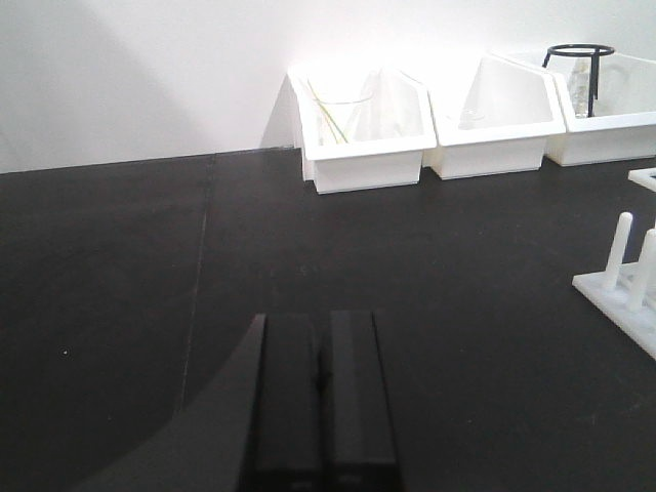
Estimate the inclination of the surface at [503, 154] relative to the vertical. 12°.
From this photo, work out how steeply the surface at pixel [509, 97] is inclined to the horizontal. 84°.
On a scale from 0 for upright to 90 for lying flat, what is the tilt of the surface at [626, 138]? 13°.
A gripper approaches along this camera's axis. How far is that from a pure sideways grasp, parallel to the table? 30°.
